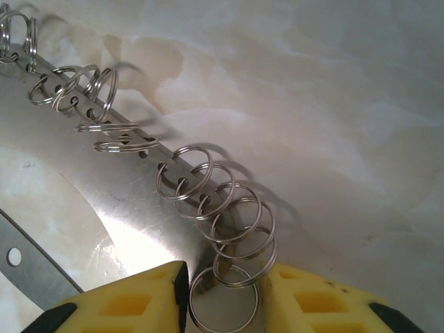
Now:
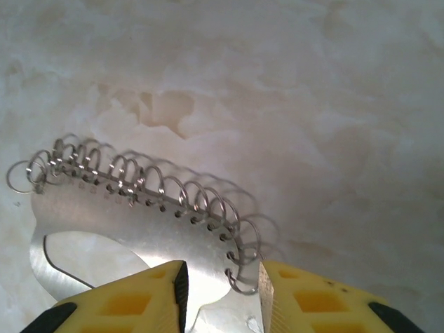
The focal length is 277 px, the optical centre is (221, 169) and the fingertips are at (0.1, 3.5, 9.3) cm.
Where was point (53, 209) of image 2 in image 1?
out of view
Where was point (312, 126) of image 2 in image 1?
[359, 120]
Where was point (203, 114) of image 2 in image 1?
[195, 80]
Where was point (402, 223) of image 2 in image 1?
out of view
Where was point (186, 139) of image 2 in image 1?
[165, 114]
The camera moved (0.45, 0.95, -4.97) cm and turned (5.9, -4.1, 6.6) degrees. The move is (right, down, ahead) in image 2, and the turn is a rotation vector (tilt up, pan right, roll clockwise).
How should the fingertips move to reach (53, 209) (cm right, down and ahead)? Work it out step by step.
In image 1: out of view, so can't triangulate
Estimated depth ≈ 18.2 cm
Right of the camera = (x - centre x) · depth / focal length = (53 - 221) · 18.2 / 277 = -11.0 cm
Down from the camera = (y - centre y) · depth / focal length = (209 - 169) · 18.2 / 277 = 2.6 cm
Offset = (right, down, depth) - fingertips = (-11.0, 2.6, 18.2) - (0.1, 3.5, 9.3) = (-11.1, -0.9, 8.9) cm
Between the fingers? no
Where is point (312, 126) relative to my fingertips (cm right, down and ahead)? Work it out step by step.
In image 1: (359, 120)
Lens distortion: small
Without the rotation = (359, 120) rotated by (-5.9, 4.1, -6.6) degrees = (377, 131)
Disparity in x = 377 - 312 = 65 px
Pixels from centre = 377 - 221 = 156 px
Depth = (focal length · move right - pixels from centre · move ahead) / disparity = (277 · 0.45 - 156 · (-4.97)) / 65 = (124.65 - (-775.32)) / 65 = 899.97 / 65 = 13.8 cm
Right of the camera = (x - centre x) · depth / focal length = (312 - 221) · 13.8 / 277 = 4.5 cm
Down from the camera = (y - centre y) · depth / focal length = (126 - 169) · 13.8 / 277 = -2.1 cm
Offset = (right, down, depth) - fingertips = (4.5, -2.1, 13.8) - (0.1, 3.5, 9.3) = (4.4, -5.6, 4.5) cm
Between the fingers? no
